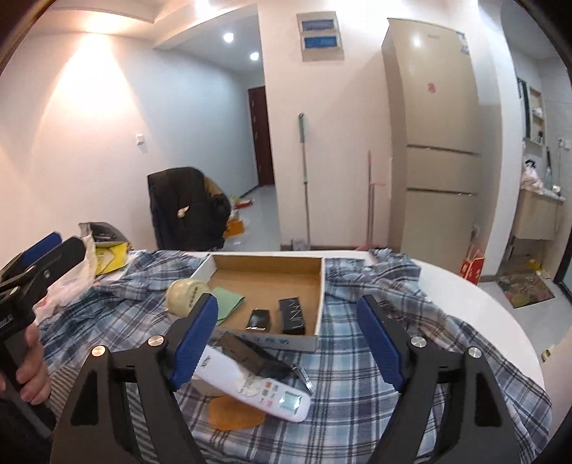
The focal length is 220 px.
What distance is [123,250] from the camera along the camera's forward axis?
1.802 feet

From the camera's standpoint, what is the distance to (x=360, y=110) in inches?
53.55

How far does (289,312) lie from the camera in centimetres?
32.4

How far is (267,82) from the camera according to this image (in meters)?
1.427

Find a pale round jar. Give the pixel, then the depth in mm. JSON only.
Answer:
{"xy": [186, 294], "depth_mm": 297}

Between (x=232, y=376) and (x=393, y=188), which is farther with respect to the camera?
(x=393, y=188)

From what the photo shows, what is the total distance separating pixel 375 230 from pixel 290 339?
162.0cm

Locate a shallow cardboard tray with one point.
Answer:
(320, 286)

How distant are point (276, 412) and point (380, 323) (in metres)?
0.176

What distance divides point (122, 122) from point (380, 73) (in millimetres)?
2207

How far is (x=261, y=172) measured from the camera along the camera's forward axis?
14.763 ft

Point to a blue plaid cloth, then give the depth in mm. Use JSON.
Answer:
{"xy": [358, 375], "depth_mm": 228}

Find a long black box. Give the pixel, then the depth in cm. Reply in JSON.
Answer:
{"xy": [250, 355], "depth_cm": 20.8}

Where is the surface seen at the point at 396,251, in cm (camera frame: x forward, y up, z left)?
(136.3, -9.2, -76.2)

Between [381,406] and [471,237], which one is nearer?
[381,406]

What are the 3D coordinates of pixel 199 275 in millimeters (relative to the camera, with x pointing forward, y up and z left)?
(408, -74, 168)

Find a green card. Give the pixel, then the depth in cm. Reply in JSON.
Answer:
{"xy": [229, 303], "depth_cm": 36.1}

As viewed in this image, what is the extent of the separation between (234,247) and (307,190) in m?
0.963

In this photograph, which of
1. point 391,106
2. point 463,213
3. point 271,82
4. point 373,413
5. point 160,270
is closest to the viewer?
point 373,413

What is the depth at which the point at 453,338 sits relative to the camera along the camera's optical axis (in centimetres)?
19.7

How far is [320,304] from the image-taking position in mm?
301

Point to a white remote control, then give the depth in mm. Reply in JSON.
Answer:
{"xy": [250, 386], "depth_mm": 190}

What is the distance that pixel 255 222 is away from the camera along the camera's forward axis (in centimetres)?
276.6
